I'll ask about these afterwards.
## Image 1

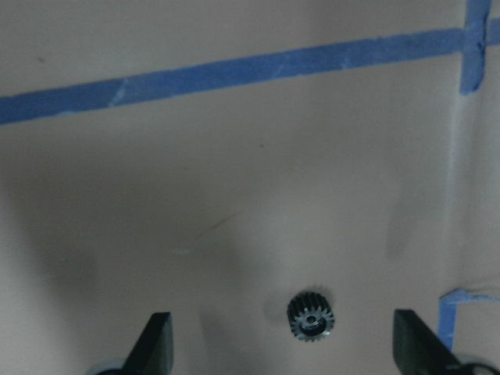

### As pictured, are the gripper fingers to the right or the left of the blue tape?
left

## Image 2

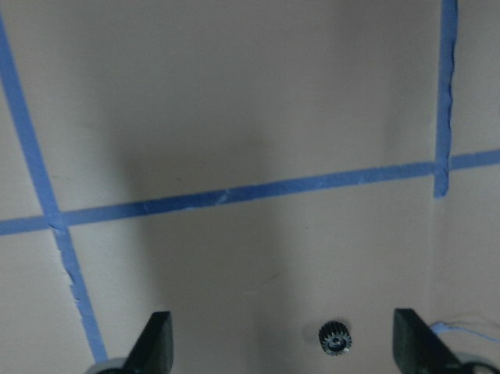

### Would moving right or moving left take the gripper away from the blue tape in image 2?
right

